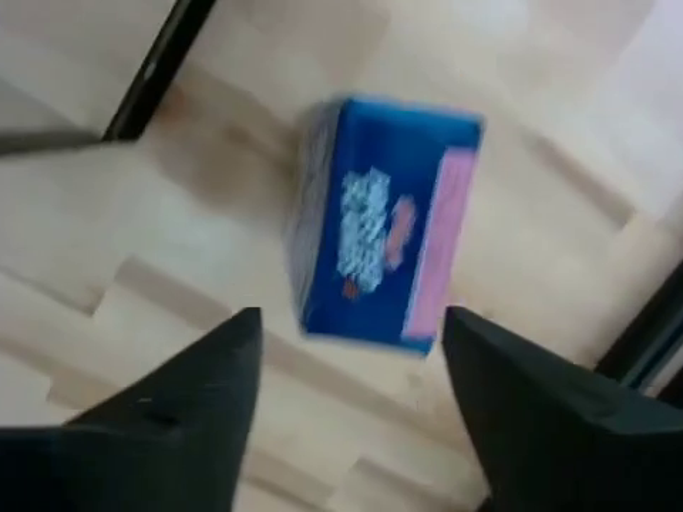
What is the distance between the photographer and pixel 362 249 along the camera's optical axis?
5.05 inches

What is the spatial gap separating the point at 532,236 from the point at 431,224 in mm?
166

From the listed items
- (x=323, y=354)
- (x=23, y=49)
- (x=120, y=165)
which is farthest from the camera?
(x=323, y=354)

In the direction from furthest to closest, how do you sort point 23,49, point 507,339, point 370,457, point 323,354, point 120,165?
point 370,457
point 323,354
point 120,165
point 23,49
point 507,339

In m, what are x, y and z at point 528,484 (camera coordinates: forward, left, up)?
(0.074, -0.029, -0.036)

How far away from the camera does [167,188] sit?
238 millimetres

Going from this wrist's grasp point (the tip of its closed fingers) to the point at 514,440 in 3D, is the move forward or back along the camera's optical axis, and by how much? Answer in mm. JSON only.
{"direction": "back", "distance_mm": 32}

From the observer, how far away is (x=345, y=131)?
0.121 meters

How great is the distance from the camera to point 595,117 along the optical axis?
259mm

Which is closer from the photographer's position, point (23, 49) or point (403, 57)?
point (23, 49)

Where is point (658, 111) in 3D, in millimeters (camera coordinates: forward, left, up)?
(263, -176, 80)

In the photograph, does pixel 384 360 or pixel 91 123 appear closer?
pixel 91 123

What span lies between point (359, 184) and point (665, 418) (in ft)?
0.274

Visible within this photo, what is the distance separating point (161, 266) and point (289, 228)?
7.3 cm

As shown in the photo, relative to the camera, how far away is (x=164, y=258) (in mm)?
247

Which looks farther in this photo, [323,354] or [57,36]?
[323,354]

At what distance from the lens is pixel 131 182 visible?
0.768ft

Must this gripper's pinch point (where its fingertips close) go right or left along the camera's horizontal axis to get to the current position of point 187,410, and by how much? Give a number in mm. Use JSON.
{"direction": "left", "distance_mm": 26}

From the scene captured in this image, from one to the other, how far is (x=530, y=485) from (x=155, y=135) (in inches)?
8.74

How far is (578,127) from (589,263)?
8.1 cm

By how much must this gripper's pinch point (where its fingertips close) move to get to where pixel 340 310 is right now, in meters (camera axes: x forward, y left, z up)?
(0.021, 0.006, 0.002)

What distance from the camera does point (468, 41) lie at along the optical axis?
239 millimetres

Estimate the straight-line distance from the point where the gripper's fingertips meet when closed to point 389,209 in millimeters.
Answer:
36

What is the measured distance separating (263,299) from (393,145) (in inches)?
6.25

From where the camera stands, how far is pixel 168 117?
0.749 ft

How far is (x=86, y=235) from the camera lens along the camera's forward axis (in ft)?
0.780

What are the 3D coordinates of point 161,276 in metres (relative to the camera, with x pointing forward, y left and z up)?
(0.249, 0.099, -0.011)
